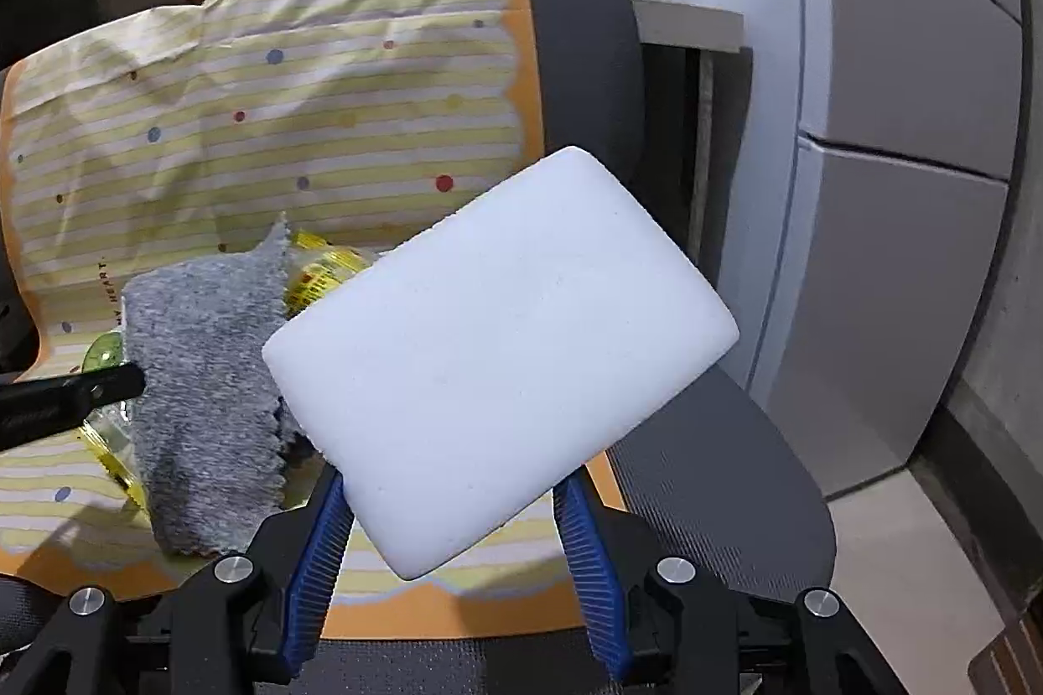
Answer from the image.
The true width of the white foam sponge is 0.068 metres.
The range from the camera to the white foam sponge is 0.118 metres.
